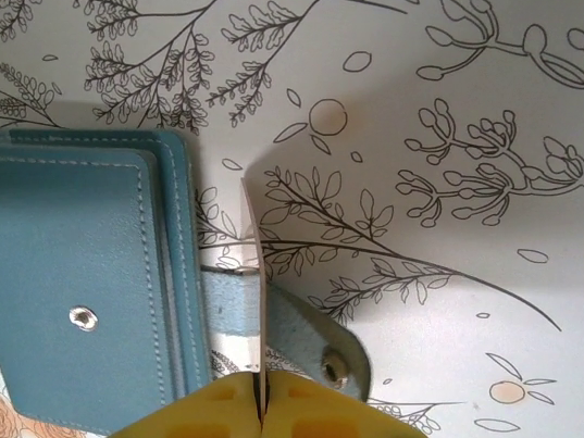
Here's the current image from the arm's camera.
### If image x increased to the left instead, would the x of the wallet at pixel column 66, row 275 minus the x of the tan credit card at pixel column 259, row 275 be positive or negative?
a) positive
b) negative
a) positive

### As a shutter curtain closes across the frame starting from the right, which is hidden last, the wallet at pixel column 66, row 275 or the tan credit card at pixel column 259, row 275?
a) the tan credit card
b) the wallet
b) the wallet

